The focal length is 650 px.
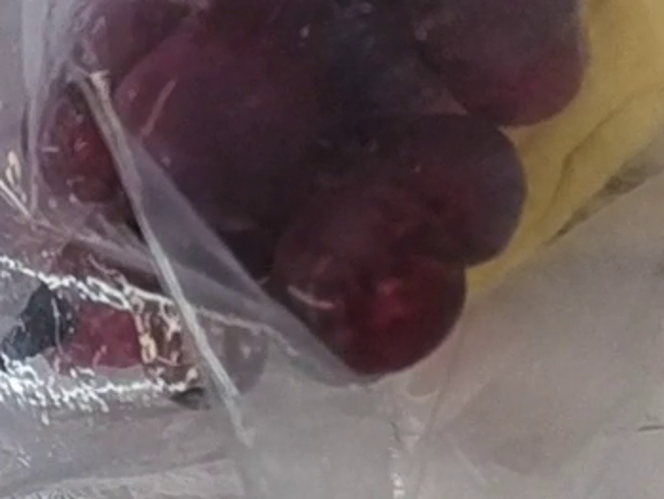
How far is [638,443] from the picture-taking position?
0.108 m

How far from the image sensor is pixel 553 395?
122 millimetres

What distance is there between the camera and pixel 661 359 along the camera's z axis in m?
0.108

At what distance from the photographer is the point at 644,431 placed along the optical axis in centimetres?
10.8

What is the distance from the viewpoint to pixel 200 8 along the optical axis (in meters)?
0.087

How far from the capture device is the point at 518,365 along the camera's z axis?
0.128 meters

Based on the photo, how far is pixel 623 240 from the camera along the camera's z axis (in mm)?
119

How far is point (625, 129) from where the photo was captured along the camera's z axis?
0.117 metres

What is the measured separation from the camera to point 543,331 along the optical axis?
0.414 feet
